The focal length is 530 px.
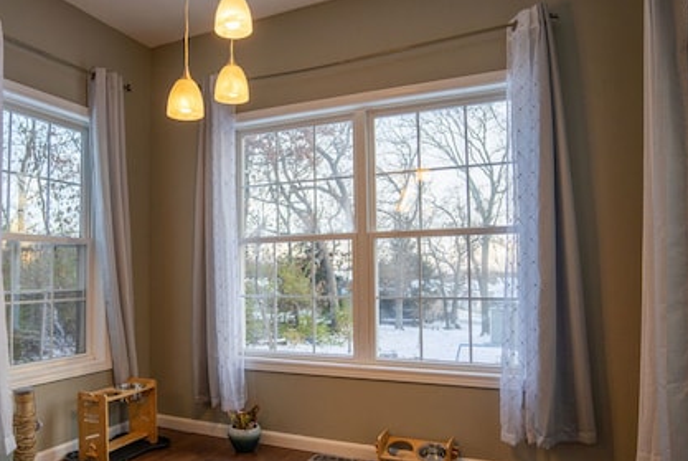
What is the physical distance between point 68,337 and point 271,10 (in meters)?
2.68

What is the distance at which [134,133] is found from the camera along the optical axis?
3967 millimetres

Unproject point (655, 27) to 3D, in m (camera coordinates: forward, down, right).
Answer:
(2.64, -0.93, 1.42)

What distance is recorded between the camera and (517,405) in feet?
9.62

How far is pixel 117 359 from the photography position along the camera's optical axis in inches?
138

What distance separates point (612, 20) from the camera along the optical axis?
10.0 ft

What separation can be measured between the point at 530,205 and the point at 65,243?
2910 millimetres

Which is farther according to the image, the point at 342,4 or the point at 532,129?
the point at 342,4

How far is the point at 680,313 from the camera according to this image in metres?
2.52

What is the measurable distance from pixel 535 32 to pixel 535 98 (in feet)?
1.21

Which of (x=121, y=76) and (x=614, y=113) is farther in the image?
(x=121, y=76)

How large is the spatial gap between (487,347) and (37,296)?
2.83 meters

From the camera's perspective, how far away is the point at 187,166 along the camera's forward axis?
13.0 feet

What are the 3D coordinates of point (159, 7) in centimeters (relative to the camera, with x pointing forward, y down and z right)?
(360, -155, -130)

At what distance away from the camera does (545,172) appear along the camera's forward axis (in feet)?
9.75

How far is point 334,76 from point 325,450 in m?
2.48

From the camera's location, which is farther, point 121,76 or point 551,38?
point 121,76

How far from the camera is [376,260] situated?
350 cm

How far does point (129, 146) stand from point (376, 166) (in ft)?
6.23

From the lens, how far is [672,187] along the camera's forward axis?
256 centimetres

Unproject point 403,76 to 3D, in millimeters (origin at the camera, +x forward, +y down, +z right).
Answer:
(3430, -966, 359)
